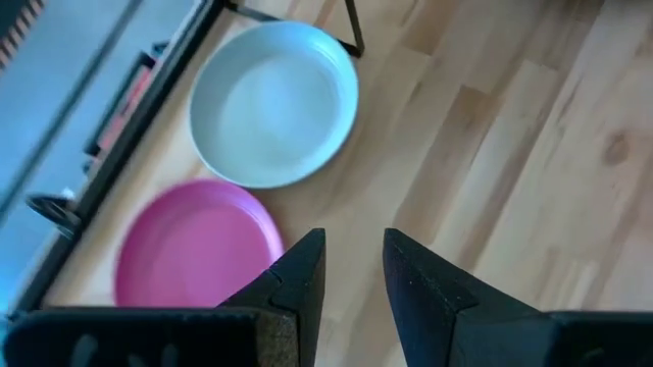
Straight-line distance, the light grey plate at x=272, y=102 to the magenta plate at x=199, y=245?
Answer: Around 7.2 in, point to point.
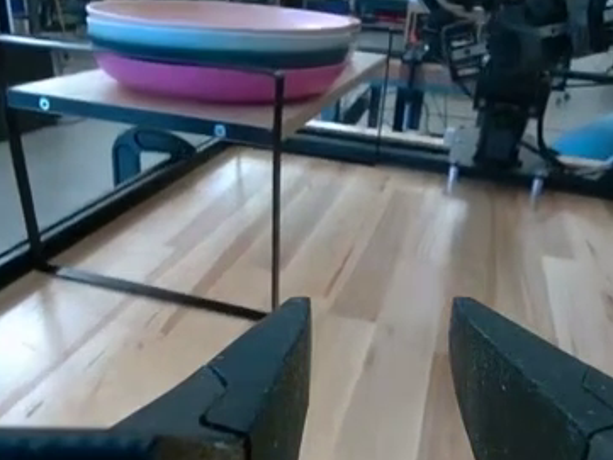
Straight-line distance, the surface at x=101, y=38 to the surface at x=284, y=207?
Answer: Around 11.2 in, point to point.
